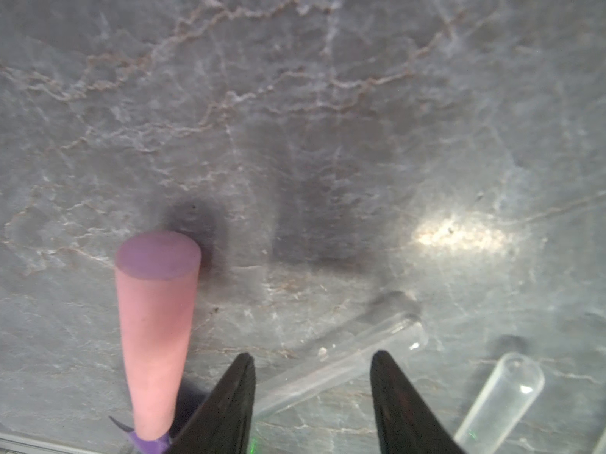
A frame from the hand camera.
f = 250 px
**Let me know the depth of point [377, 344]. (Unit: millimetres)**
About 109 mm from the camera.

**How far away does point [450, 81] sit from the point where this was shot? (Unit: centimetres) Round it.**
6 cm from the camera.

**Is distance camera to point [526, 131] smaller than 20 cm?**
Yes

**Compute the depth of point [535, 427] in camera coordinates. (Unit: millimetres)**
Its depth is about 118 mm.

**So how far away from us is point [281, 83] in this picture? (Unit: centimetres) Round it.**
I'd estimate 7 cm.

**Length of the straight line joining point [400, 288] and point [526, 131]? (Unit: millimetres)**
Roughly 56 mm.

